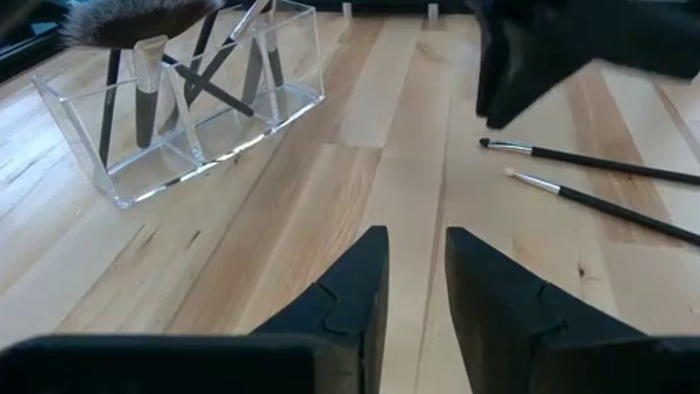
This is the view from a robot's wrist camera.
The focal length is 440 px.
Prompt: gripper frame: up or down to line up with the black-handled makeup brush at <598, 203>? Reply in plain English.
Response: For pointing at the black-handled makeup brush at <598, 203>, the required vertical shift in the end effector's frame is down.

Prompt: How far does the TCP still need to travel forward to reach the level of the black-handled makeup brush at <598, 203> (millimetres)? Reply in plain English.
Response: The forward distance from the fingertips along the gripper's axis to the black-handled makeup brush at <598, 203> is 148mm.

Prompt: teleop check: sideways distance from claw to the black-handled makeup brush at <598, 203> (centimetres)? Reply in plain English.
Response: The TCP must translate sideways to align with the black-handled makeup brush at <598, 203>, by 12.2cm to the right.

